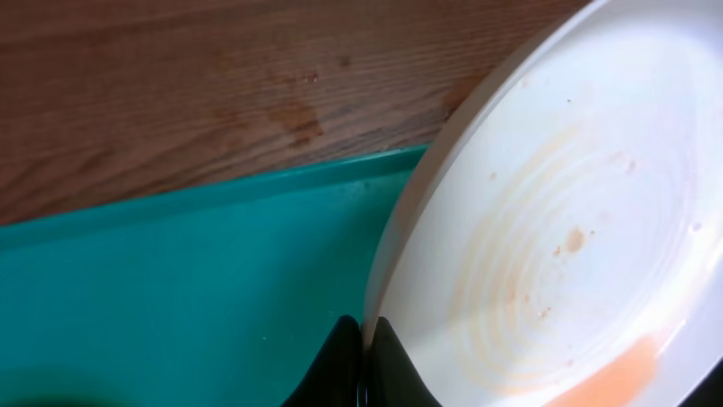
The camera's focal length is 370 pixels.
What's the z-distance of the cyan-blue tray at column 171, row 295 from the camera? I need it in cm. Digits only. 26.5
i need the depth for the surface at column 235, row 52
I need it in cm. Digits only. 28.1
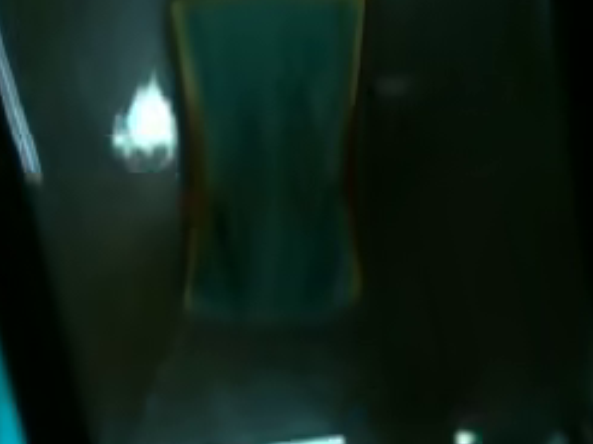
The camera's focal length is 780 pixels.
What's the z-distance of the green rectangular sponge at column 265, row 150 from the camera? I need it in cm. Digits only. 23.9
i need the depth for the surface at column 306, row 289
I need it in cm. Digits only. 25.2
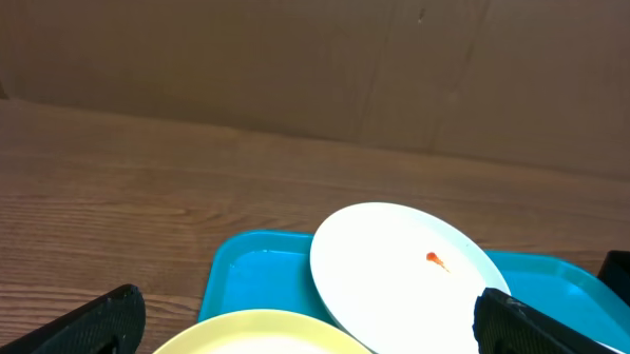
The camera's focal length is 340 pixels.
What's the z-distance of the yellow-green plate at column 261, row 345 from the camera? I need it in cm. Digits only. 23.3
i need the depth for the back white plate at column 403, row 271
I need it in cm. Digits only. 34.5
